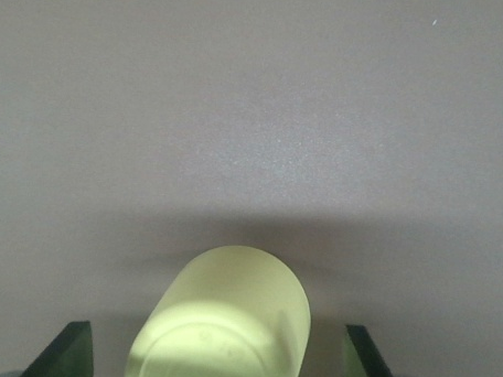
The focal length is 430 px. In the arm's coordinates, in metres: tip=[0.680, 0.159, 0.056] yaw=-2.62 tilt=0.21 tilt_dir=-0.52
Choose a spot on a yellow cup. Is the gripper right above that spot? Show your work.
Yellow cup: at (220, 349)
Going straight down, the gripper lands at: (221, 335)
Offset right in the image ≈ 0.003 m
Offset up in the image ≈ 0.004 m
Image right, in the arm's axes = (cos(yaw), sin(yaw)) = (cos(-2.62), sin(-2.62)) = (-0.867, -0.498)
Image up, in the arm's axes = (-sin(yaw), cos(yaw)) = (0.498, -0.867)
Move = offset right × image right + offset up × image up = 0.003 × (-0.867, -0.498) + 0.004 × (0.498, -0.867) = (-0.001, -0.005) m
Target = tip + move = (0.680, 0.159) + (-0.001, -0.005) = (0.679, 0.154) m
Length of the move = √((-0.001)² + (-0.005)²) = 0.005 m
Lined up (within 0.02 m)? 0.005 < 0.02, so yes
